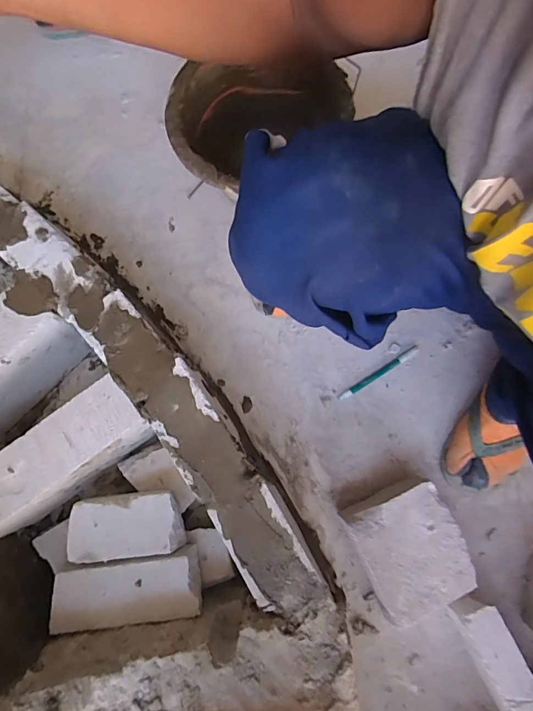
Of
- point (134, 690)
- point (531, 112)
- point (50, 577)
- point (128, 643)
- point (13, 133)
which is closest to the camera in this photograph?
point (531, 112)

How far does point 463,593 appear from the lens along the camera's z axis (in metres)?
0.515

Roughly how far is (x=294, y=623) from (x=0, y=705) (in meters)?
0.310

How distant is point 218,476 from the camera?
0.480 metres

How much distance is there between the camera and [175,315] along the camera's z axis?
0.687 m

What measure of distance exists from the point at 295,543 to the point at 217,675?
151mm

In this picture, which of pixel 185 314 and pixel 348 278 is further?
pixel 185 314

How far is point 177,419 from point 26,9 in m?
0.381

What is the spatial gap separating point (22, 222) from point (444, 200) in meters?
0.532

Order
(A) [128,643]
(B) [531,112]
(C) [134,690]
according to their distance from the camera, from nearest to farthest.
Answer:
(B) [531,112], (C) [134,690], (A) [128,643]

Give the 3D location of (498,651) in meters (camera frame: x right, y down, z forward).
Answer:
(0.287, 0.367, 0.505)

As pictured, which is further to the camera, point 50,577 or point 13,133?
point 13,133

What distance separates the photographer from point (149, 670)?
1.411 feet

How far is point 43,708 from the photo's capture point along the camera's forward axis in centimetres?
41.6

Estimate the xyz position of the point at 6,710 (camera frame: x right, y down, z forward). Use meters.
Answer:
(-0.264, 0.361, 0.414)

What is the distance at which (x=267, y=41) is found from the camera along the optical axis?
340 millimetres

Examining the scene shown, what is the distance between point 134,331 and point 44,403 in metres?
0.264

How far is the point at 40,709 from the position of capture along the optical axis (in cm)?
41.6

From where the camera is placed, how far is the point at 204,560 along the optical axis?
1.836 ft

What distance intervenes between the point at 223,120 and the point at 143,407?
1.625 feet

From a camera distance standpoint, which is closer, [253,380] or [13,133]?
[253,380]

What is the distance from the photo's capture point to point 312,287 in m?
0.245

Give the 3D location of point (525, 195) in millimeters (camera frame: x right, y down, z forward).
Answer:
(156, -96, 245)
